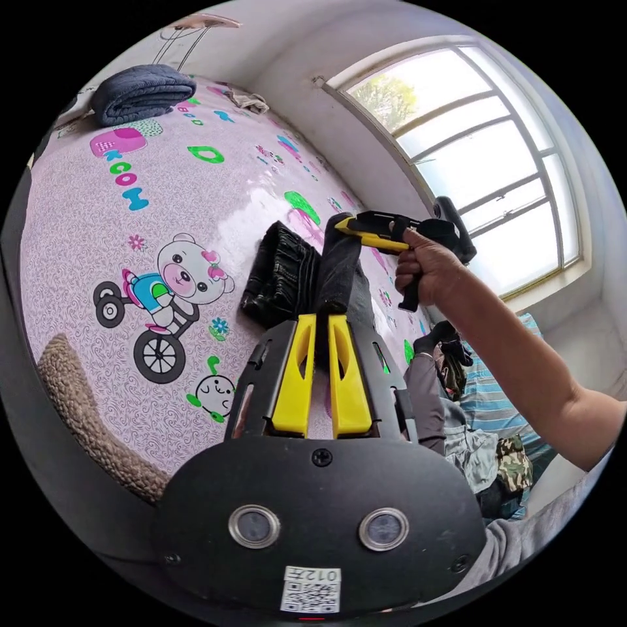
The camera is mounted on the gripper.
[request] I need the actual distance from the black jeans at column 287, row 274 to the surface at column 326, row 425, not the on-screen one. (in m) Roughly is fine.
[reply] 0.20
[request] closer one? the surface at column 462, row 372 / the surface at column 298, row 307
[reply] surface at column 298, row 307
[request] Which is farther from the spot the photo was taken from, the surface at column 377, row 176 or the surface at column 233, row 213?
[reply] surface at column 377, row 176
